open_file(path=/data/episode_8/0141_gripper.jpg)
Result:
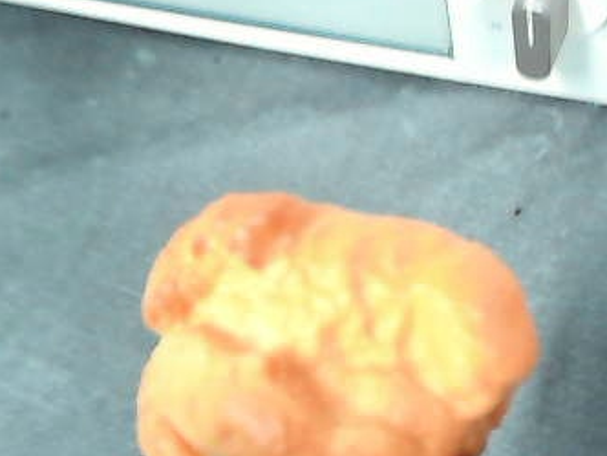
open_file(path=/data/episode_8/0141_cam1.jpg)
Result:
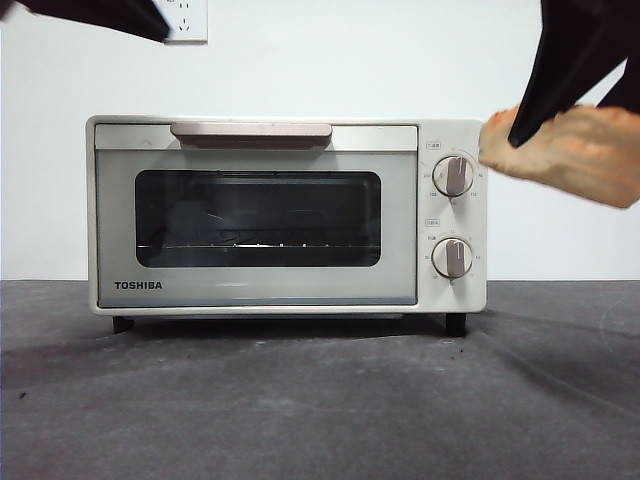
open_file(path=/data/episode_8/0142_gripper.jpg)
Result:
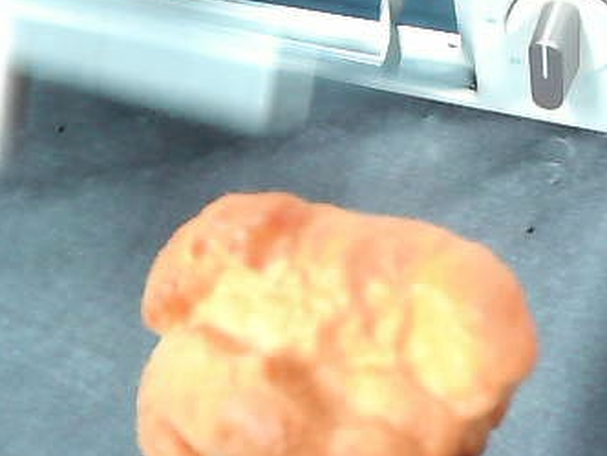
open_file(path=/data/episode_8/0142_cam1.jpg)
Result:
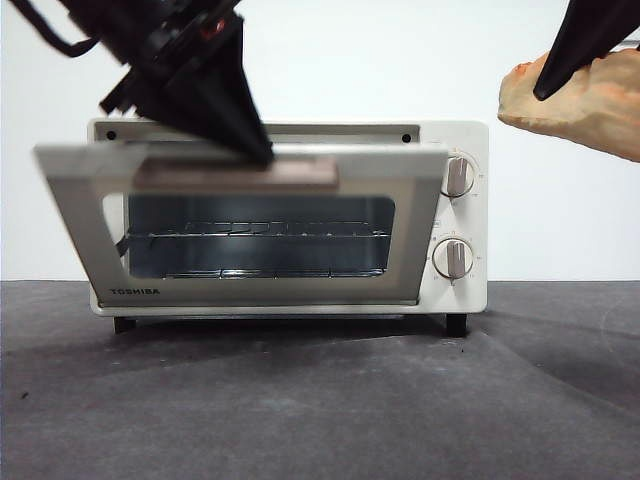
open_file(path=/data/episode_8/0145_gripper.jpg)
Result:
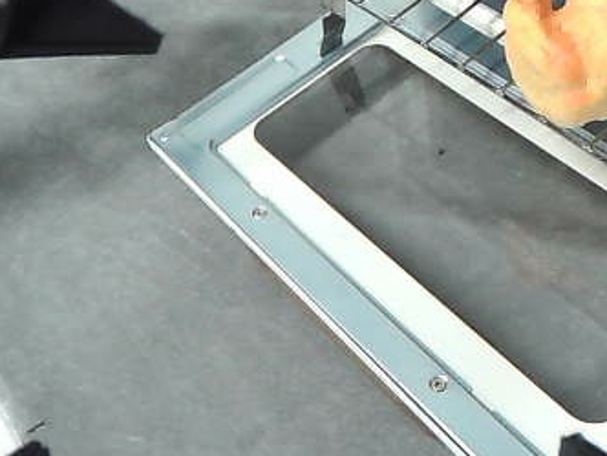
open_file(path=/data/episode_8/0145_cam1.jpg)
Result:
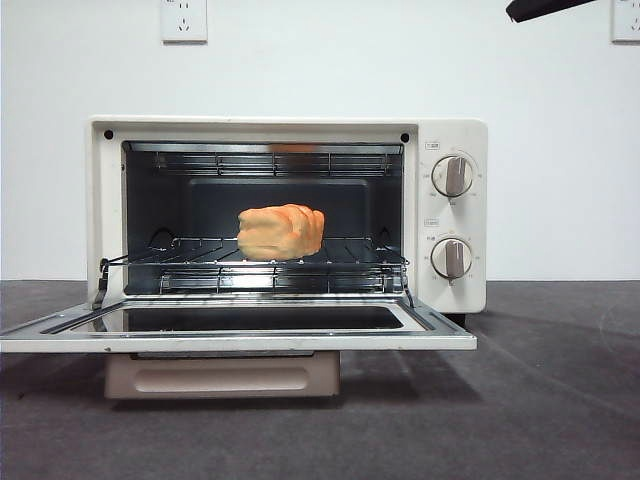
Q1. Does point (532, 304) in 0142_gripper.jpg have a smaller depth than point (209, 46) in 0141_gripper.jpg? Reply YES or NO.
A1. YES.

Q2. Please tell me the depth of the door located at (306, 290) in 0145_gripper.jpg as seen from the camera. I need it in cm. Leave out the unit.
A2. 38

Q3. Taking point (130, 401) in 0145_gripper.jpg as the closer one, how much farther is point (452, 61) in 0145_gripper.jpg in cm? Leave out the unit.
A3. 7

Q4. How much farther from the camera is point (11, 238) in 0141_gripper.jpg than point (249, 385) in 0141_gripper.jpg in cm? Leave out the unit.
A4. 25

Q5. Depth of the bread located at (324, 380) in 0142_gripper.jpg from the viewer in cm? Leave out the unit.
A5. 10

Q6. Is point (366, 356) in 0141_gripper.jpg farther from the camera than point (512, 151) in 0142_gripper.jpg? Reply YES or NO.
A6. NO.

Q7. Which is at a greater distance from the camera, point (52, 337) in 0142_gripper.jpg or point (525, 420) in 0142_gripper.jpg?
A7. point (52, 337) in 0142_gripper.jpg

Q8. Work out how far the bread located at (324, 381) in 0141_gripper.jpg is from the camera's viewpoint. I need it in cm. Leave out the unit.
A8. 10

